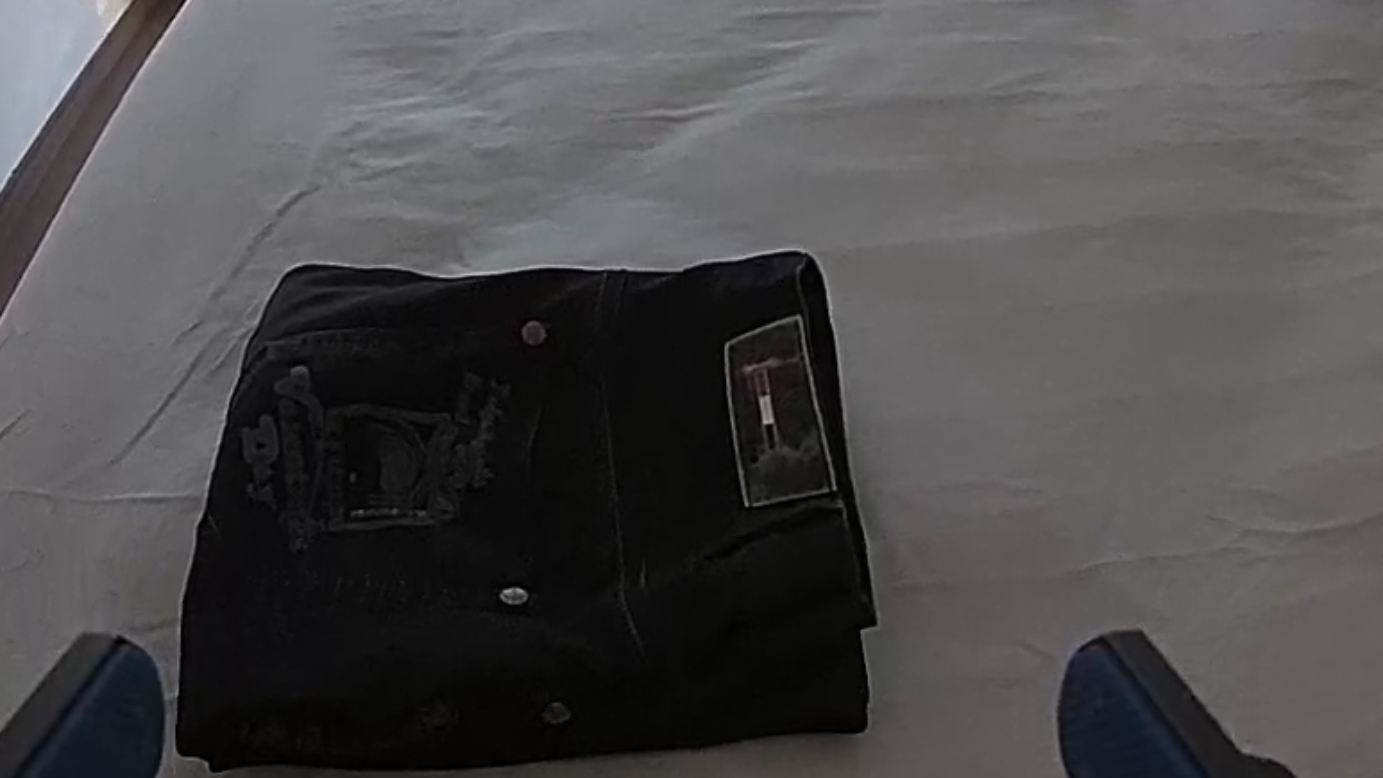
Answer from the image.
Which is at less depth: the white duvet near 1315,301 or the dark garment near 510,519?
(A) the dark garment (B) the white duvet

A

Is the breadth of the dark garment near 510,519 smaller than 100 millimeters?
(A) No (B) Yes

A

